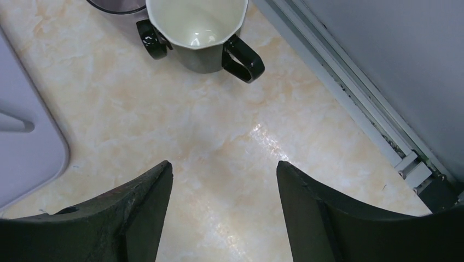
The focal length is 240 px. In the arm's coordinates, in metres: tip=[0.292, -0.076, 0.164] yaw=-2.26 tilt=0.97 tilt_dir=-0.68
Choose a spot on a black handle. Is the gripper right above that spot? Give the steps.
Black handle: at (155, 42)
Spot straight below the gripper: (229, 161)
Gap right in the image ≈ -0.071 m
Gap up in the image ≈ 0.116 m
Image right, in the arm's axes = (cos(yaw), sin(yaw)) = (cos(-2.26), sin(-2.26)) = (-0.636, -0.772)
Image up, in the arm's axes = (-sin(yaw), cos(yaw)) = (0.772, -0.636)
Move = gap right * image right + gap up * image up = -0.071 * (-0.636, -0.772) + 0.116 * (0.772, -0.636) = (0.135, -0.019) m
New position = tip + move = (0.292, -0.076) + (0.135, -0.019) = (0.427, -0.095) m
Distance to move = sqrt(0.135^2 + (-0.019)^2) = 0.136 m
Lined up (within 0.02 m)? 0.136 >= 0.02, so no
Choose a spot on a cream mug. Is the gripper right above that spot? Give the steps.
Cream mug: at (195, 24)
Spot straight below the gripper: (229, 161)
Gap right in the image ≈ -0.044 m
Gap up in the image ≈ 0.174 m
Image right, in the arm's axes = (cos(yaw), sin(yaw)) = (cos(-2.26), sin(-2.26)) = (-0.636, -0.772)
Image up, in the arm's axes = (-sin(yaw), cos(yaw)) = (0.772, -0.636)
Move = gap right * image right + gap up * image up = -0.044 * (-0.636, -0.772) + 0.174 * (0.772, -0.636) = (0.162, -0.077) m
New position = tip + move = (0.292, -0.076) + (0.162, -0.077) = (0.454, -0.153) m
Distance to move = sqrt(0.162^2 + (-0.077)^2) = 0.179 m
Lined up (within 0.02 m)? 0.179 >= 0.02, so no
